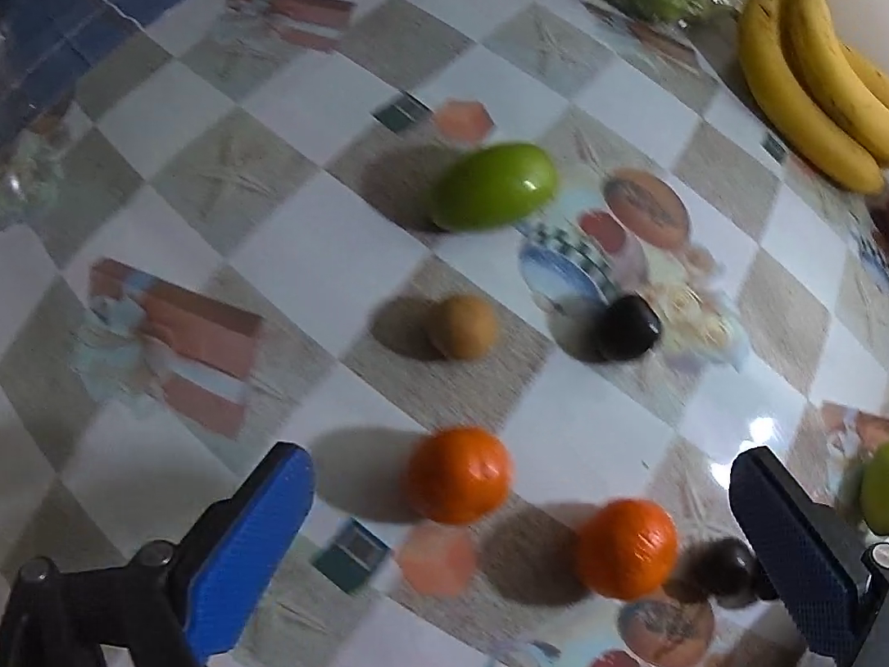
[request] For the orange near (460, 472) to reach the green mango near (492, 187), which vertical direction in the image does it need to move?
[reply] up
[request] For grasp planning: is the width of the orange near (460, 472) less than 1 cm?
[reply] no
[request] Is the green mango narrow enough to fit in the gripper, which opens to 1.7 cm?
[reply] no
